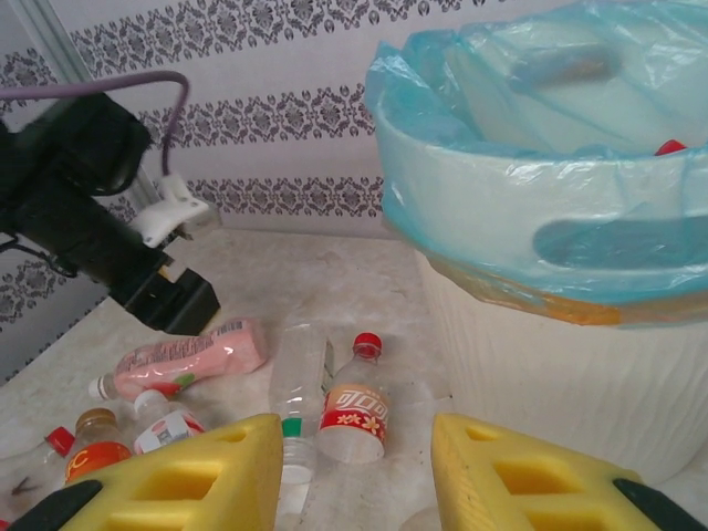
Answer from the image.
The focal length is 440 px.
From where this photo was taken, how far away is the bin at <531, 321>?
23.3 centimeters

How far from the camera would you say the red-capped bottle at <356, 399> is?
39.1 centimeters

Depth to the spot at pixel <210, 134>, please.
71.4 centimeters

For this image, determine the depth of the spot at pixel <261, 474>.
7.6 centimeters

